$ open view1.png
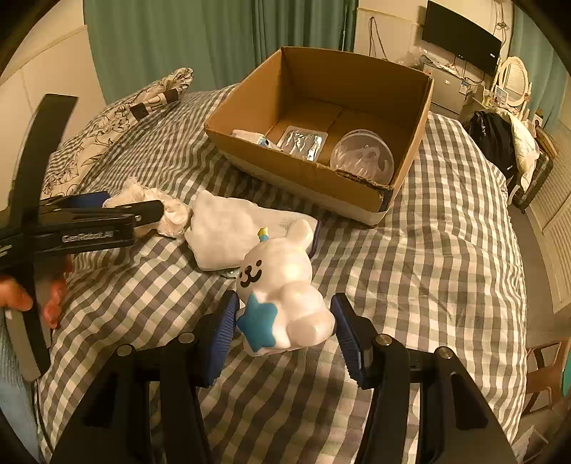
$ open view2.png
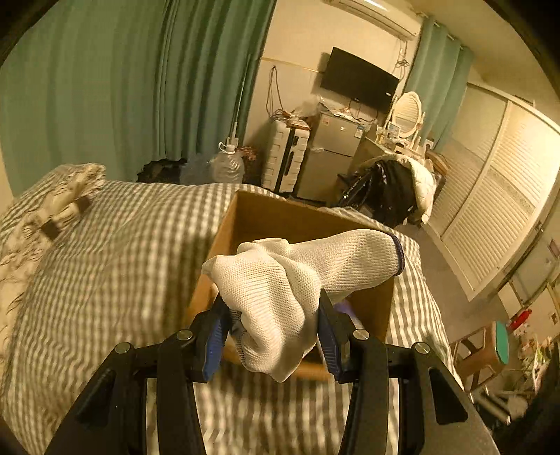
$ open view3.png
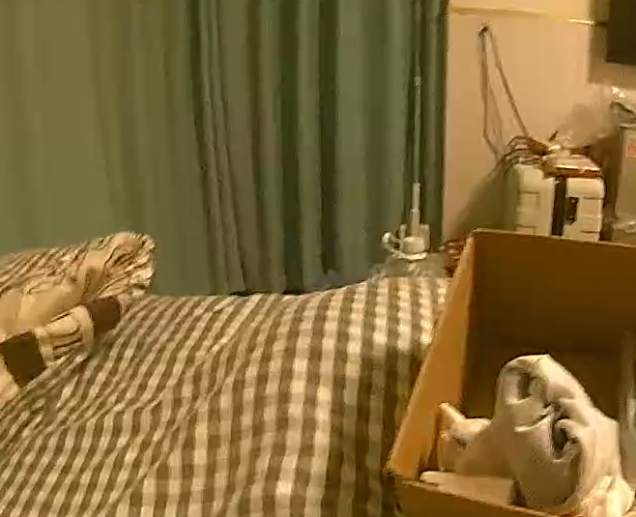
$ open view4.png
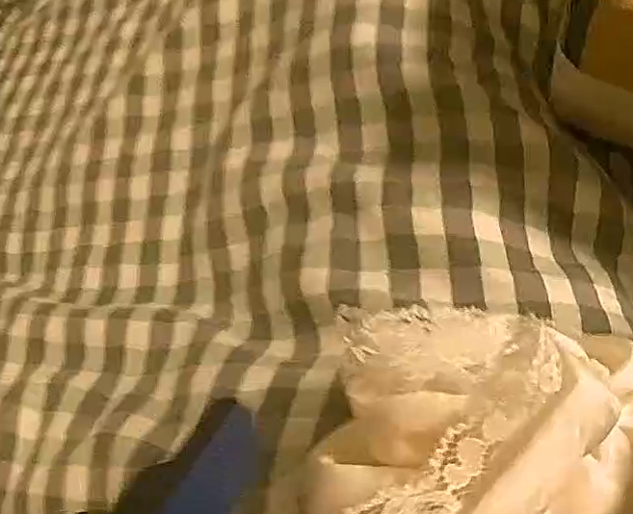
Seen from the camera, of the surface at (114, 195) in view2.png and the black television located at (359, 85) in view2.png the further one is the black television located at (359, 85) in view2.png.
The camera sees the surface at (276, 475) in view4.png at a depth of 14 centimetres.
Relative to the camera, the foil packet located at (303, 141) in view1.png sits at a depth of 29 centimetres.
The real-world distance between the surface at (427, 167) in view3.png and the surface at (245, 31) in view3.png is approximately 89 centimetres.
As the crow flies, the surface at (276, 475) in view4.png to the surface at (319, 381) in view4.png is 3 centimetres.
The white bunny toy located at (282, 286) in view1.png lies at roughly 9 centimetres from the camera.
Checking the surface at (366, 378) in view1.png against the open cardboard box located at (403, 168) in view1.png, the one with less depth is the surface at (366, 378) in view1.png.
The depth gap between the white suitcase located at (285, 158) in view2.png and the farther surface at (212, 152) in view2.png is 37 centimetres.
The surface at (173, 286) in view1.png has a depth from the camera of 18 centimetres.
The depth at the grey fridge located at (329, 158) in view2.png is 170 centimetres.
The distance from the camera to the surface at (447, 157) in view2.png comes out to 178 centimetres.
